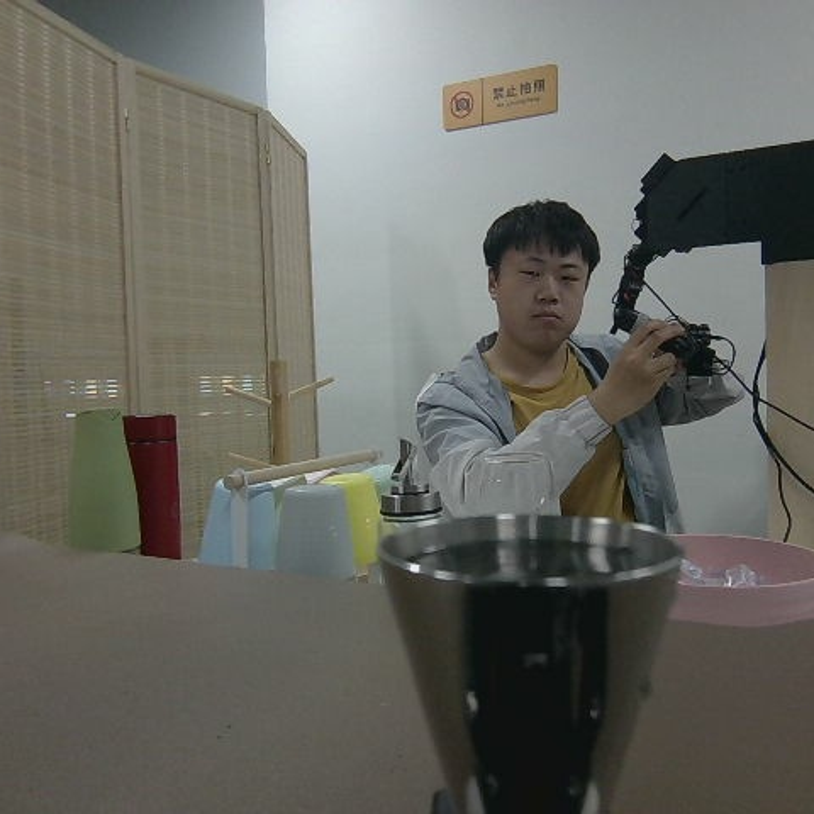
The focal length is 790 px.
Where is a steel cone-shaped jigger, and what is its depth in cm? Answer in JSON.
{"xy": [531, 618], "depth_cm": 17.8}
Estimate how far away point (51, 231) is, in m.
1.44
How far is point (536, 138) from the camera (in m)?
2.51
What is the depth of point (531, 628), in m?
0.18
